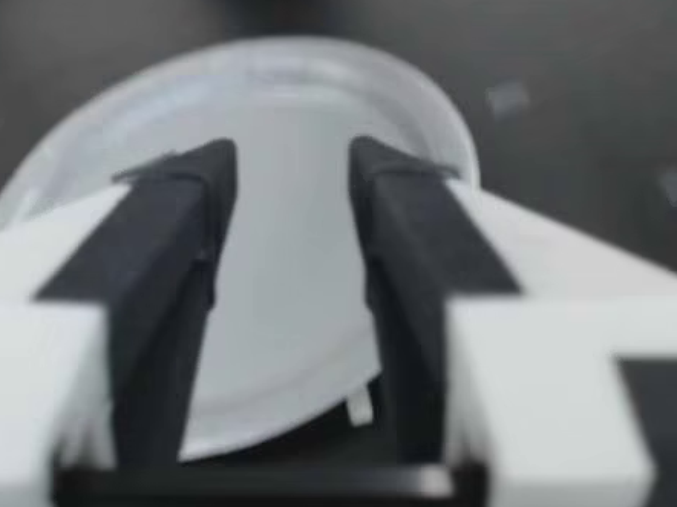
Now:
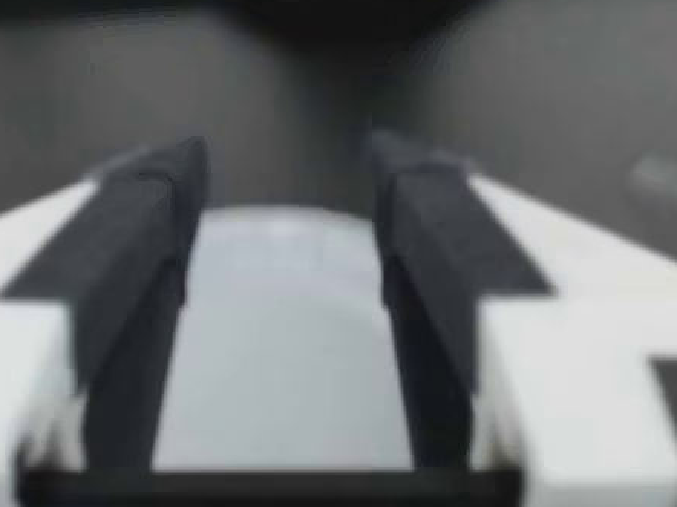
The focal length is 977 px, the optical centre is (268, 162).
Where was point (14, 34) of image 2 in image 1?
out of view
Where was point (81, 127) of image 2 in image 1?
[41, 51]
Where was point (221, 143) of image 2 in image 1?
[157, 28]
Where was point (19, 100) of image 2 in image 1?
out of view
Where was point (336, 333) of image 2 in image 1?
[276, 121]
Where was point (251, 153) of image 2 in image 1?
[183, 28]
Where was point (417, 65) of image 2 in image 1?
out of view
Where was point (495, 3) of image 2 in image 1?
out of view
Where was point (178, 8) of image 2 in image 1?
out of view
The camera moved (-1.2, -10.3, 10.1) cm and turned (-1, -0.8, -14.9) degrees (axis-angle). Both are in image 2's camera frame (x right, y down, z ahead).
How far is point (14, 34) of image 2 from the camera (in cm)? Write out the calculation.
Same point in image 1: out of view, so can't triangulate
Depth ≈ 64.3 cm
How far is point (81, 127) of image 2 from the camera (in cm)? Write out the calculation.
Same point in image 1: (41, 51)
Lens distortion: small
Without the rotation = (41, 51) rotated by (1, 0.8, 14.9) degrees = (93, -19)
Shift in y = -19 - 127 = -146 px
Pixels from centre = -19 - 162 = -181 px
Depth = (focal length × move down - pixels from centre × move ahead) / shift = (977 × (-10.3) - (-181) × 10.1) / (-146) = (-10063.1 - (-1828.1)) / (-146) = -8235 / (-146) = 56.4 cm
